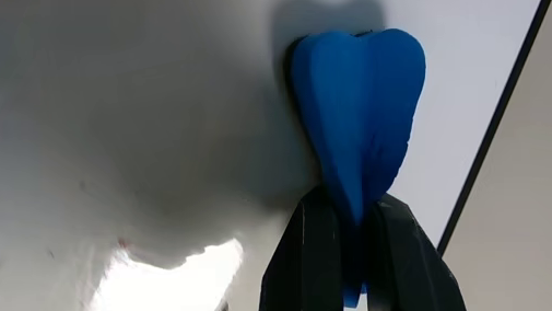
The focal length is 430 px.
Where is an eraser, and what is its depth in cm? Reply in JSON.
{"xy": [359, 107], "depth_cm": 10.6}
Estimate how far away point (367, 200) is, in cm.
11.0
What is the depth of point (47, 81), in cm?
8.3
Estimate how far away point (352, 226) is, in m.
0.108
